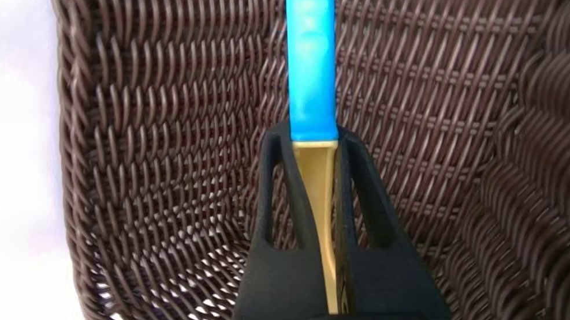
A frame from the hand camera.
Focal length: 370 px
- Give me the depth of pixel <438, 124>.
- approx. 16.5 centimetres
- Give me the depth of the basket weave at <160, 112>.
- approx. 18.2 centimetres
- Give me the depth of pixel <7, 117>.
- approx. 14.9 centimetres
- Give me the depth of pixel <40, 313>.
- approx. 19.9 centimetres
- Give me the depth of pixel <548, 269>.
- approx. 9.7 centimetres
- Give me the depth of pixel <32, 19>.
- approx. 14.1 centimetres
